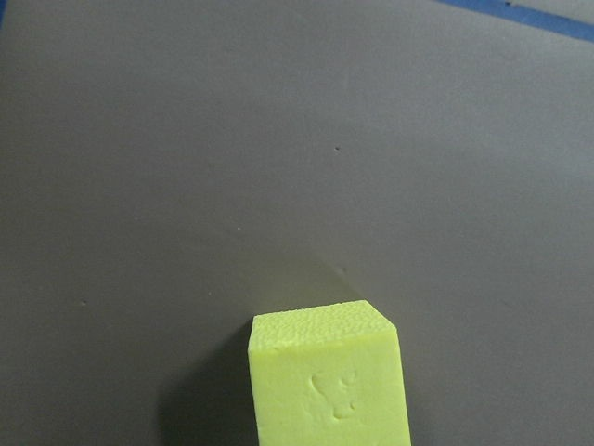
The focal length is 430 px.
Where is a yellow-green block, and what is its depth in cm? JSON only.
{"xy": [327, 367], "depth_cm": 17.0}
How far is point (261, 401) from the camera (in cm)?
16.8
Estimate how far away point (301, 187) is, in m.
0.229
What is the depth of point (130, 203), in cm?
22.4
